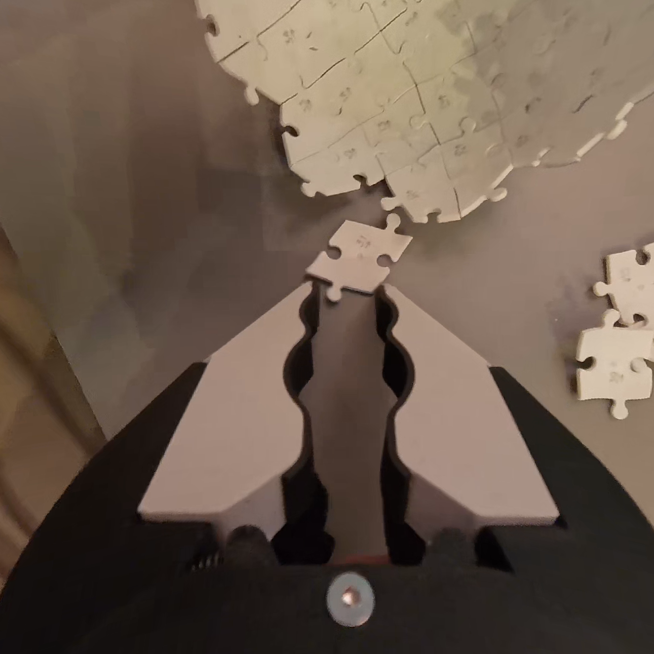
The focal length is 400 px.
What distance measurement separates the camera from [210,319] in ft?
0.514

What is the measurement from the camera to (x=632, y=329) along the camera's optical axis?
137 mm

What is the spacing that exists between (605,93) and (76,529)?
161 millimetres

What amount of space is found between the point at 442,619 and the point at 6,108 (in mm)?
229

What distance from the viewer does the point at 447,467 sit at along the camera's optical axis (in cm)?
7.0

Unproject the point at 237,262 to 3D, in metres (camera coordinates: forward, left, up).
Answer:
(0.159, 0.034, 0.026)

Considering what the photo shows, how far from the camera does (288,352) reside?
98 mm

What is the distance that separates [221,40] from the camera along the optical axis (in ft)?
0.430

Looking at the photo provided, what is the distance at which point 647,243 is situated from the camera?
152 millimetres

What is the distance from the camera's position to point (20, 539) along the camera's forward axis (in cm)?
16.1

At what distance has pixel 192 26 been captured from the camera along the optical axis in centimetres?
17.4

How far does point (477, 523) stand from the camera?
0.061 m

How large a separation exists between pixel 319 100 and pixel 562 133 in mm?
87

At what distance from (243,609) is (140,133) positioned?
17.7 centimetres

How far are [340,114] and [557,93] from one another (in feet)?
0.253

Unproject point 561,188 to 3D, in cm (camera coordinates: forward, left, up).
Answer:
(15.7, -9.7, 5.7)

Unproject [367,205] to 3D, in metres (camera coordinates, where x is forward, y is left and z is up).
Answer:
(0.160, -0.017, 0.049)
